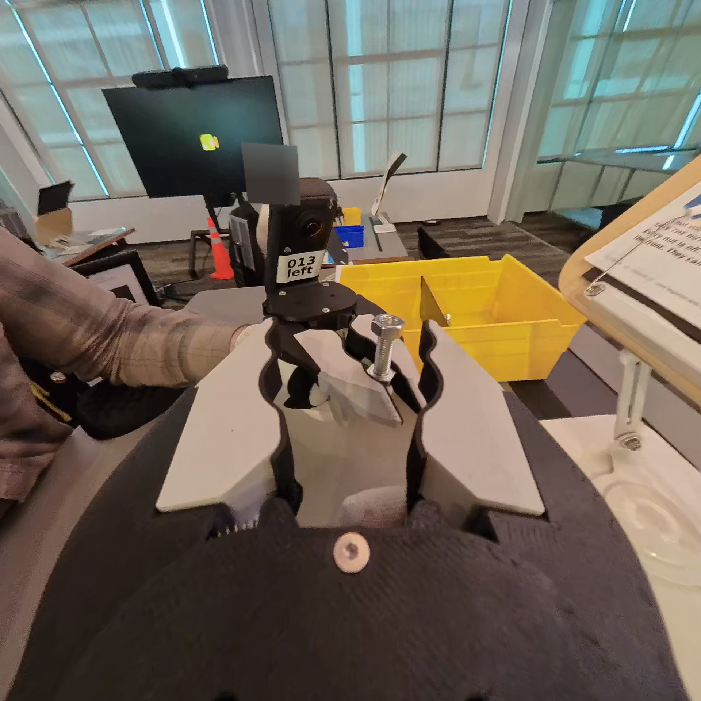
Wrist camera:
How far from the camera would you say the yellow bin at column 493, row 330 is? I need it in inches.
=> Roughly 13.1 in.
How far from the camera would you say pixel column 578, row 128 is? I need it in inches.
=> Roughly 168.3 in.
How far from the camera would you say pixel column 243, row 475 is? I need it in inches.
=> Roughly 2.6 in.
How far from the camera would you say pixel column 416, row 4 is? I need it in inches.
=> Roughly 141.8 in.
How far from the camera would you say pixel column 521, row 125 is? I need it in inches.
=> Roughly 157.9 in.
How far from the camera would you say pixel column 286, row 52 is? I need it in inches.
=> Roughly 150.8 in.
